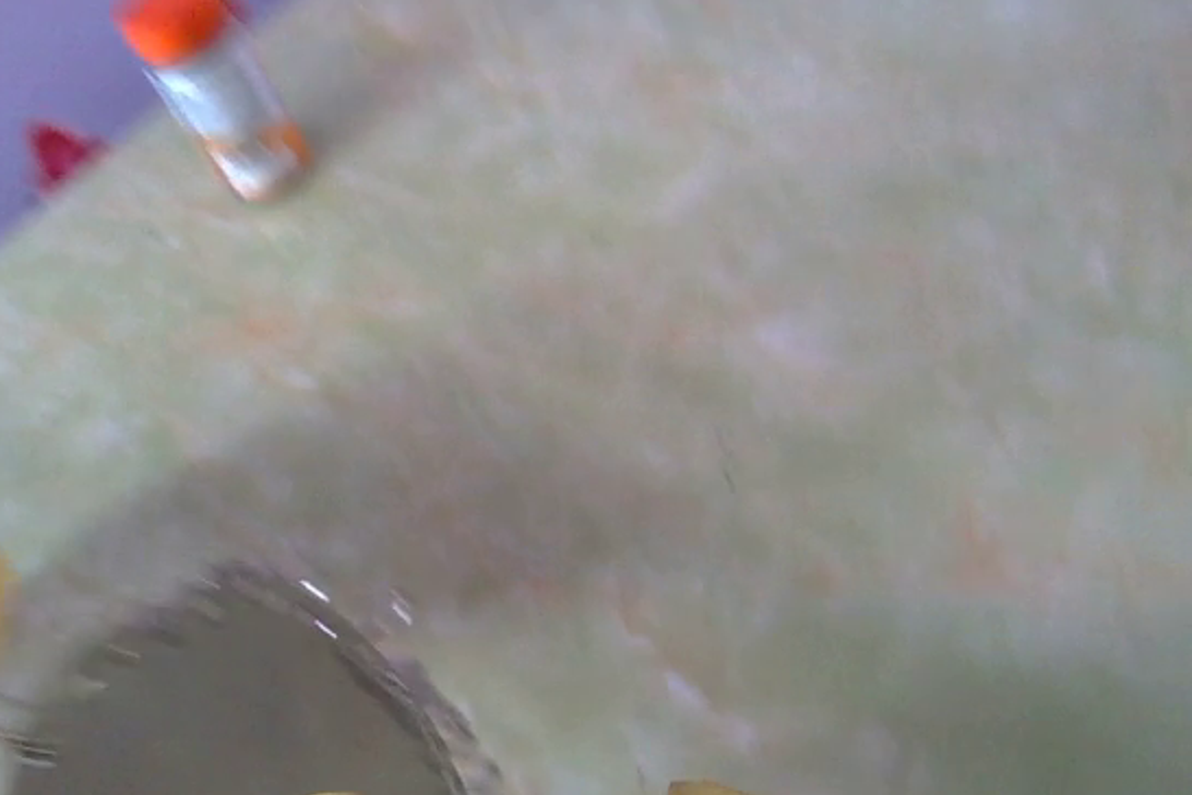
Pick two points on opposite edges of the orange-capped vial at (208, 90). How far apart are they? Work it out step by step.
Actual size ≈ 5.1 cm
Opposite edges: (172, 113), (254, 63)
Size in the image = √((254 - 172)² + (113 - 63)²) = 96 px
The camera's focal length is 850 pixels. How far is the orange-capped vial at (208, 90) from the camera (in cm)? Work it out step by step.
Distance = focal length × actual size / size in the image = 850 × 5.1 / 96 = 45.2 cm
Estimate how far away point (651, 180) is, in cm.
40.7
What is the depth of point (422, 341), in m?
0.394
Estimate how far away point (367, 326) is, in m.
0.410
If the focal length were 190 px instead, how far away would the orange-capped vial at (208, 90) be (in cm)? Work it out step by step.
Distance = focal length × actual size / size in the image = 190 × 5.1 / 96 = 10.1 cm
